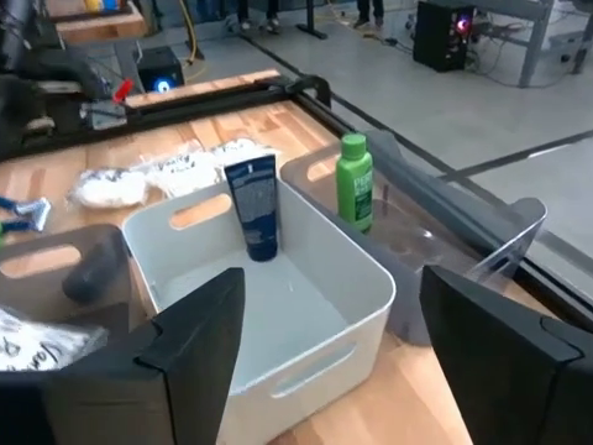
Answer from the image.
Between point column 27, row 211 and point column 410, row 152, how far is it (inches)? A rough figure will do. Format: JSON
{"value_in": 84}
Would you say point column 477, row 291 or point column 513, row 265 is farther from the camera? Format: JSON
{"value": "point column 513, row 265"}
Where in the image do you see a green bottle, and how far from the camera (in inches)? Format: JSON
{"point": [355, 182], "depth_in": 15}
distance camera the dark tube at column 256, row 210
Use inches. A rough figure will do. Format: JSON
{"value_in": 14}
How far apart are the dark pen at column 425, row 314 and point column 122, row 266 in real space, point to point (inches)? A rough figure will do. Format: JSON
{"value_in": null}
